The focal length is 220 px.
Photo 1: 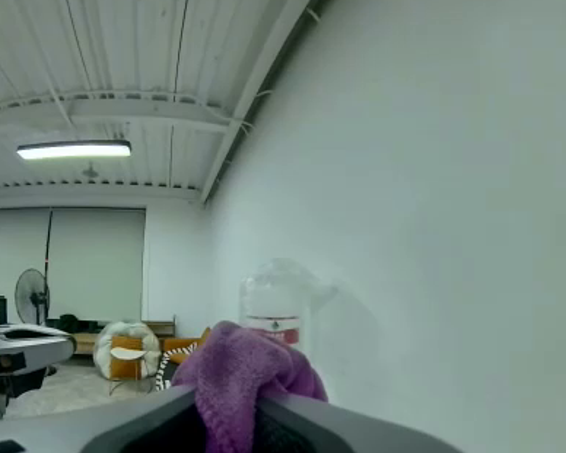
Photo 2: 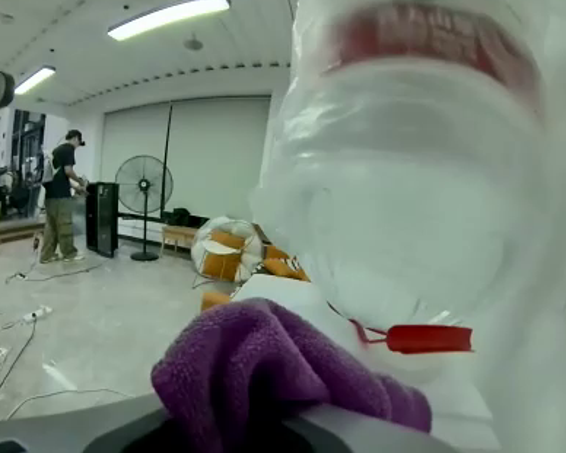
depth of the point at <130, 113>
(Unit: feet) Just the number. 11.5
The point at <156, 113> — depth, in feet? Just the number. 11.4
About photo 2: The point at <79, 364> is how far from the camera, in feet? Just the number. 2.4
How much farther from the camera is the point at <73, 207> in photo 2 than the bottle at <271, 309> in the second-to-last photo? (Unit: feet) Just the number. 4.1
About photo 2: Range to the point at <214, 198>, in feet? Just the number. 11.4
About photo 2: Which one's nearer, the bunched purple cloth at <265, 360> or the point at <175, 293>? bunched purple cloth at <265, 360>
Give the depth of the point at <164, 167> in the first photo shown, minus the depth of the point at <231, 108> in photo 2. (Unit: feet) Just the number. -1.6
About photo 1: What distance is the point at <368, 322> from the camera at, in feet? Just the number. 2.3
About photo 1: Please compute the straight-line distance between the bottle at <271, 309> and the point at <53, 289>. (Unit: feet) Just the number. 13.2
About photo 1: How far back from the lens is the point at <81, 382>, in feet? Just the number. 4.9
